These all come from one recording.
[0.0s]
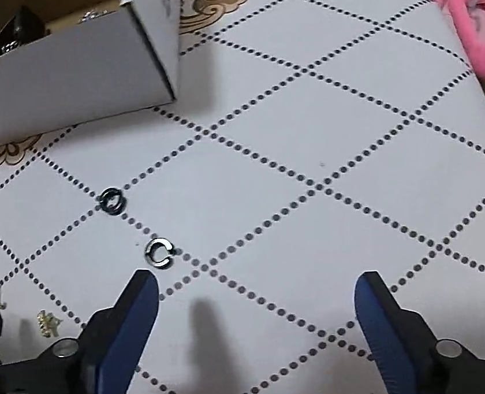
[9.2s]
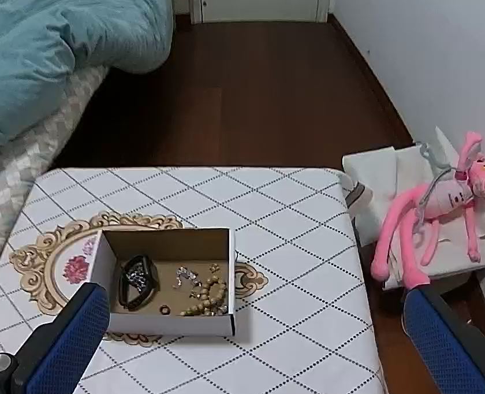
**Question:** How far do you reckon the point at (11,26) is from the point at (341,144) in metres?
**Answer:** ~1.341 m

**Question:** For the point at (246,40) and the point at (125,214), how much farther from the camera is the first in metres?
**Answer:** ~1.455 m

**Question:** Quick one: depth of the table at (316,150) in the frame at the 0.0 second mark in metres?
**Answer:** ~0.166 m

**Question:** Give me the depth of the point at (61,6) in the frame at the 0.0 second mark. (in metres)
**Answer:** ~0.223 m

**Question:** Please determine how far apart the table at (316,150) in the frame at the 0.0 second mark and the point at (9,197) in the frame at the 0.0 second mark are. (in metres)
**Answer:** ~0.180 m

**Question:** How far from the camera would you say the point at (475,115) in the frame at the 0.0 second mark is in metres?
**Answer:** ~0.159 m

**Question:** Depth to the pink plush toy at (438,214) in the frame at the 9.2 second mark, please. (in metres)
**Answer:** ~0.820 m

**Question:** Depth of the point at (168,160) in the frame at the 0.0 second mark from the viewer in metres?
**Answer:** ~0.175 m

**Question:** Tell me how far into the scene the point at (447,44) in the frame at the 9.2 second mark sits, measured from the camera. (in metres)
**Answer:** ~0.895 m

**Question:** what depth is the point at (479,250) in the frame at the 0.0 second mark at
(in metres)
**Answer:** ~0.137 m

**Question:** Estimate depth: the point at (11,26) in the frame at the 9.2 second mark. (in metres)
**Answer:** ~0.955 m

